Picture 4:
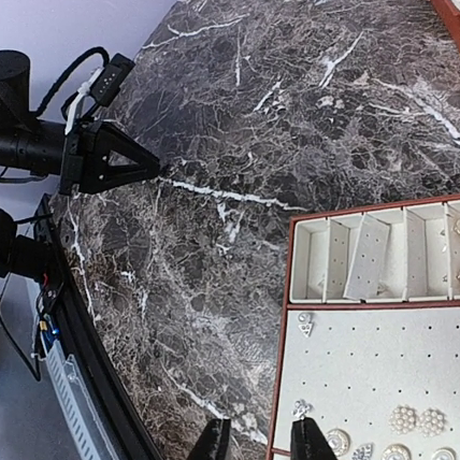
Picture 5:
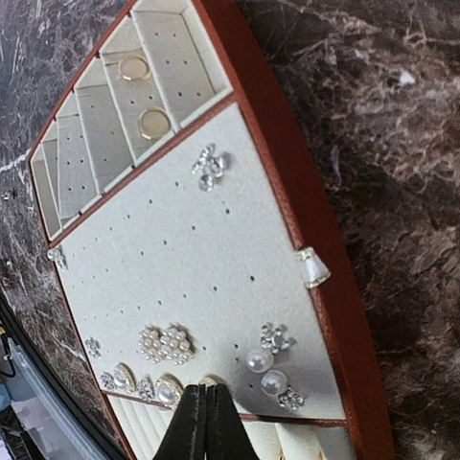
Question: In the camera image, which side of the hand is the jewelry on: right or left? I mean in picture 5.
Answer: left

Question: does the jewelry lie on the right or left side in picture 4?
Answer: right

